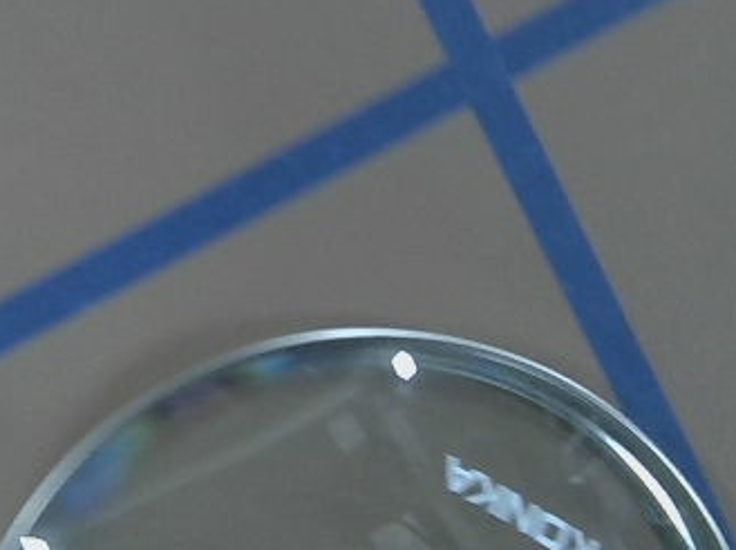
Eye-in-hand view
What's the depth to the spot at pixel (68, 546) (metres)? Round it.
About 0.21m.

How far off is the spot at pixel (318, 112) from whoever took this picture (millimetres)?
About 218mm.

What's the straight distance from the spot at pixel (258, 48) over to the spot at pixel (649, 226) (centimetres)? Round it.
About 9cm.

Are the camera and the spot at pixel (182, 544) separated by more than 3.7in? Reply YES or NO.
YES.

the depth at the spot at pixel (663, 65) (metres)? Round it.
About 0.23m.

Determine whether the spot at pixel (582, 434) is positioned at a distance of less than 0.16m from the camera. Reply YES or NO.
NO.

